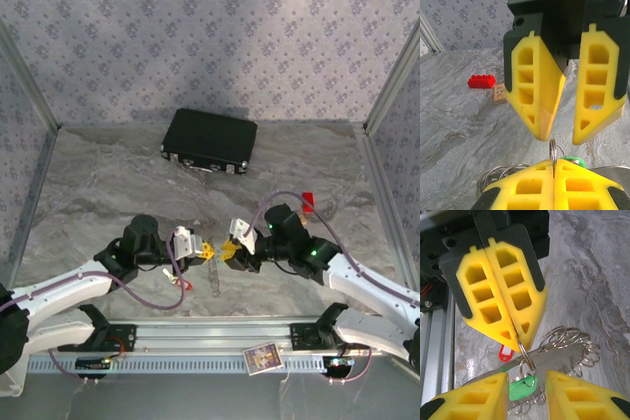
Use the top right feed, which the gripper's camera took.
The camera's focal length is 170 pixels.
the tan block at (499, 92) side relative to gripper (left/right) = left
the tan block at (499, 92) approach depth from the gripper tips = 306mm
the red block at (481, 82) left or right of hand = left
